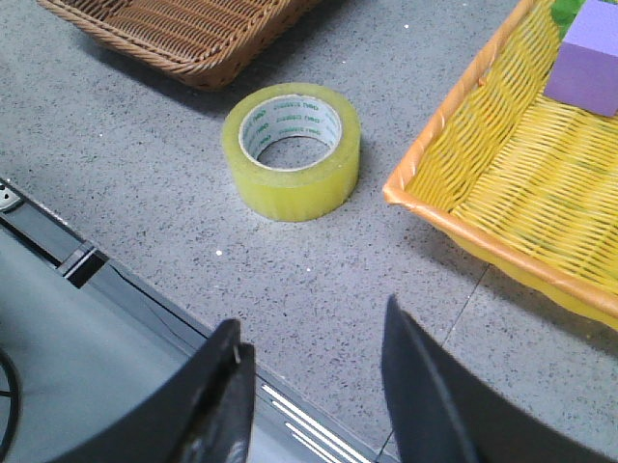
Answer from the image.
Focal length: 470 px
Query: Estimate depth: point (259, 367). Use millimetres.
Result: 327
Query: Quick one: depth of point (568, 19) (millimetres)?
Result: 429
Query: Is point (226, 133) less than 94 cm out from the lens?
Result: yep
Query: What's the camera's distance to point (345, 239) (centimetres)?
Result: 37.4
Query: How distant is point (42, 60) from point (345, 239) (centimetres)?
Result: 39.9
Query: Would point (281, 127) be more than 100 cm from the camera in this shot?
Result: nope
